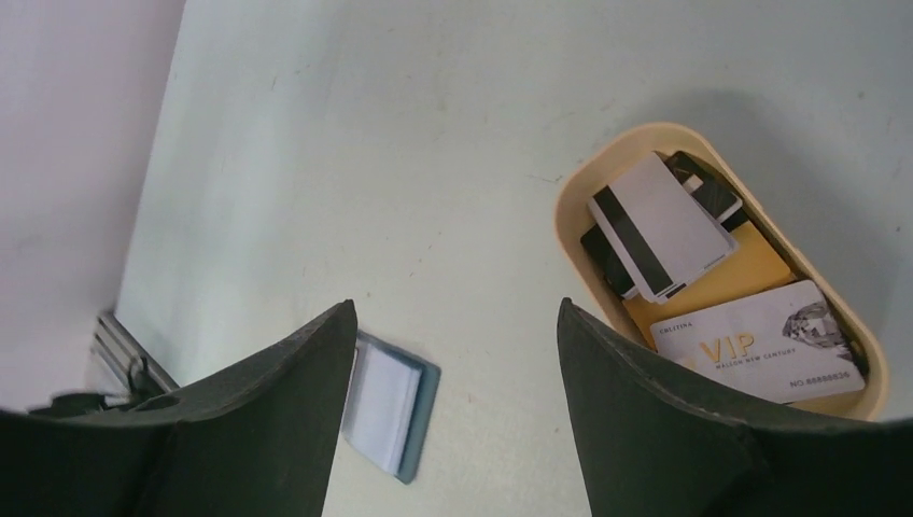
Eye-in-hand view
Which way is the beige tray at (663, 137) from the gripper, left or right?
right
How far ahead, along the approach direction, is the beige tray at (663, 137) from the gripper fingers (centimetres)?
14.6 cm
